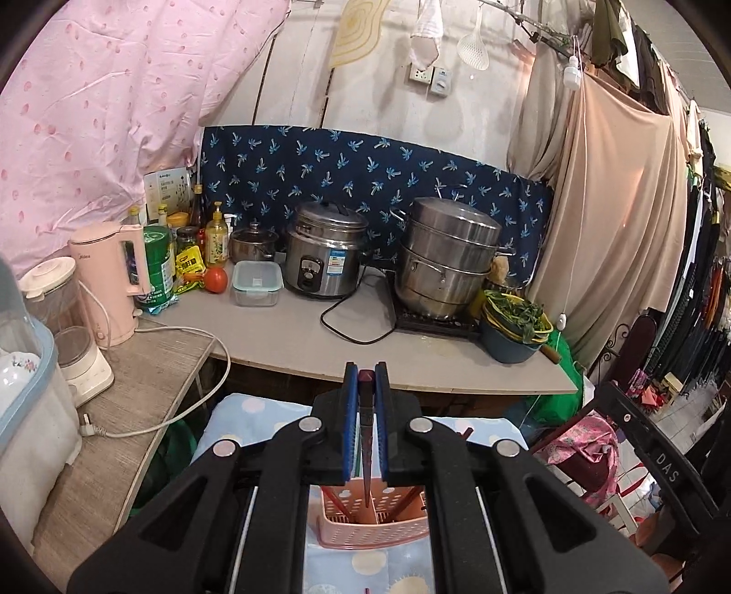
What's the distance from my viewpoint to the spot at 159,172, in cm?

about 69cm

What distance separates the spot at 543,221 from the camera, in cm?

about 98cm

What's the z-distance of the spot at 164,174 from the camera, in cm?

about 72cm

How far is the spot at 465,413 from where the picture was taken, in cm?

about 86cm

For this image, determine the depth of the spot at 598,209. [cm]

about 83cm

Range to the spot at 460,350, in cm?

about 78cm

